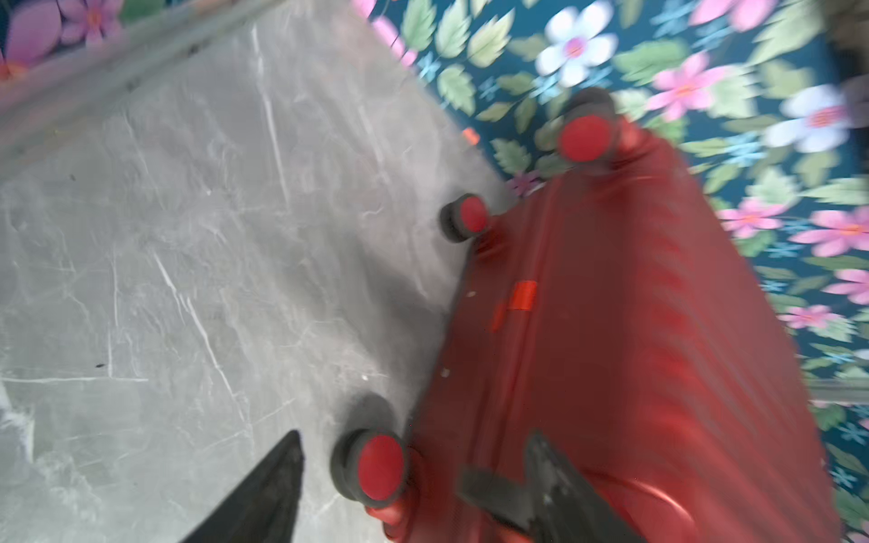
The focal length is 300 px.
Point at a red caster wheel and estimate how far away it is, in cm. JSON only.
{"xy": [369, 466], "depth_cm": 24.7}
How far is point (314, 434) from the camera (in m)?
0.276
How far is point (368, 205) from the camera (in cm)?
36.7
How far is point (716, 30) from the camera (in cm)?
34.7
